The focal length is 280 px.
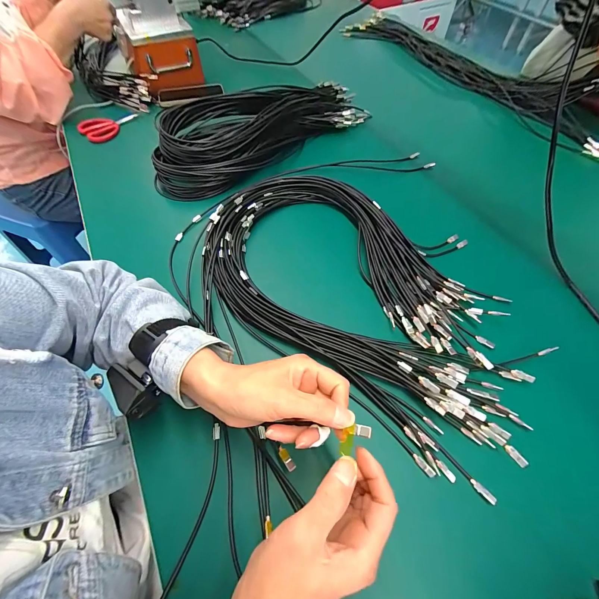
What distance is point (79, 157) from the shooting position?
0.720m

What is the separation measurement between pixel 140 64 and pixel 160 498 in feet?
3.154

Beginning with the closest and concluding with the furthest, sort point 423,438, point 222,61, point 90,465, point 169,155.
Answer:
1. point 90,465
2. point 423,438
3. point 169,155
4. point 222,61

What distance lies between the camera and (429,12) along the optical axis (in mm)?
1689

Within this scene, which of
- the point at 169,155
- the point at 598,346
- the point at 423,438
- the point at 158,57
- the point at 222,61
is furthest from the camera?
the point at 222,61

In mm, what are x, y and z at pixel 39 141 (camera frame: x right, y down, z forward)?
(-682, -414, 746)

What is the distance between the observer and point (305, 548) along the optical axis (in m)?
0.168

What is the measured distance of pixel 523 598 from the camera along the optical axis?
0.816ft

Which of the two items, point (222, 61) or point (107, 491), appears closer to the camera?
point (107, 491)

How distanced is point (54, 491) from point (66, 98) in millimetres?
841

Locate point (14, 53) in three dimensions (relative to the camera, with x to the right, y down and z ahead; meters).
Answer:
(-0.567, -0.489, 0.565)

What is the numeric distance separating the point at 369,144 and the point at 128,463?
0.751 m

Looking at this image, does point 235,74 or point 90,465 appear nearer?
point 90,465

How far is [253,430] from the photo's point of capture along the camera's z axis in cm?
31.1

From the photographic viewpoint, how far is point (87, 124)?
0.658m

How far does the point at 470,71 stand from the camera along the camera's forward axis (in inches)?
32.15

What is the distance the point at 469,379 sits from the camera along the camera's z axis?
35.1 cm

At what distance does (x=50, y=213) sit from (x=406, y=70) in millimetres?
1179

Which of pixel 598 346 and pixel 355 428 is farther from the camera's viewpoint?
pixel 598 346

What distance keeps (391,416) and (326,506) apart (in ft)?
0.580

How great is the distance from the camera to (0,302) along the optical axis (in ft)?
0.715

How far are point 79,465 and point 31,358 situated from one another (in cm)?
9.5

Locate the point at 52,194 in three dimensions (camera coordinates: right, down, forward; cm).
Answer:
(-70.6, -30.1, 81.1)
